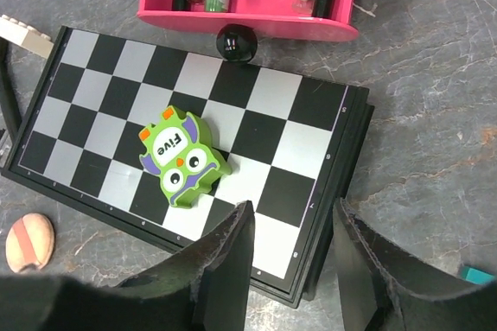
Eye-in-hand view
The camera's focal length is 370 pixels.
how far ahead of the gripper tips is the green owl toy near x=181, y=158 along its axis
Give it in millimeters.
97 mm
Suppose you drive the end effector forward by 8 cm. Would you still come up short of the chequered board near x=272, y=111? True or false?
true
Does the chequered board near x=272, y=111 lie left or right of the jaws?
left
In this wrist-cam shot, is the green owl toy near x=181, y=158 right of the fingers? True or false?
false
